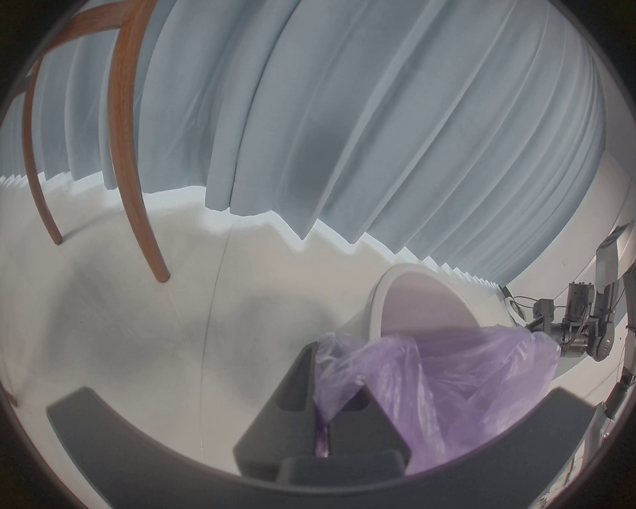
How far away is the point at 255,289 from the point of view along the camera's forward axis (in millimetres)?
343

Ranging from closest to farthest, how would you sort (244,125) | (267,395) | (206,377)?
(206,377) → (267,395) → (244,125)

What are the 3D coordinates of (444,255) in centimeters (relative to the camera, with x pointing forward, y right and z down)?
(75.8, 63.8, -0.2)

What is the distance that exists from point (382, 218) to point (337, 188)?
221 millimetres

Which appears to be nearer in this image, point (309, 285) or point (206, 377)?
point (206, 377)

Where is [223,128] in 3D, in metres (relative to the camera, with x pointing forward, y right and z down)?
(0.253, -0.182, -0.243)

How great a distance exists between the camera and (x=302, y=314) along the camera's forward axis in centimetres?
35.3

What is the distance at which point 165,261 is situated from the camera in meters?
0.278

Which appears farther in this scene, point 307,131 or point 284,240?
point 284,240

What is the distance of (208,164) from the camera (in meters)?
0.378

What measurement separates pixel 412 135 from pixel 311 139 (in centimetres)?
25.2

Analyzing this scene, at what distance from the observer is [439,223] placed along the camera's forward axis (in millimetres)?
602

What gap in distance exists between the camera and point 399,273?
0.505ft

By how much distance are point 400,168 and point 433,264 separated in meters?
0.649

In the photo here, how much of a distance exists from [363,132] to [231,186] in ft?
1.197

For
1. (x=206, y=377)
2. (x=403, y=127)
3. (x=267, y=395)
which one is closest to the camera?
(x=206, y=377)

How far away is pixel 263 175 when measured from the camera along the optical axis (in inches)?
14.62

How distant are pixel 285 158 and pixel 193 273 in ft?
1.091

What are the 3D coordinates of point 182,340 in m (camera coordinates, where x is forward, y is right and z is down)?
(0.215, -0.223, 0.138)

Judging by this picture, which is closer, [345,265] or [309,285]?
[309,285]

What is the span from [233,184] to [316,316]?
35.9cm

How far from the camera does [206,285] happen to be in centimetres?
29.6

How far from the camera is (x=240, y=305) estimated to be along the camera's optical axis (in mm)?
305
